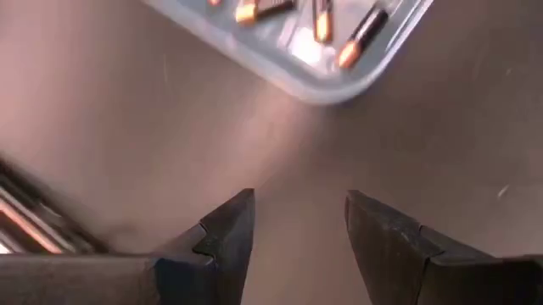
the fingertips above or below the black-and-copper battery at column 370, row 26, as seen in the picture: Below.
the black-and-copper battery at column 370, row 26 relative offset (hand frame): 59 millimetres right, then 76 millimetres up, then 122 millimetres forward.
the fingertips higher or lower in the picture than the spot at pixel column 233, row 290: Higher.
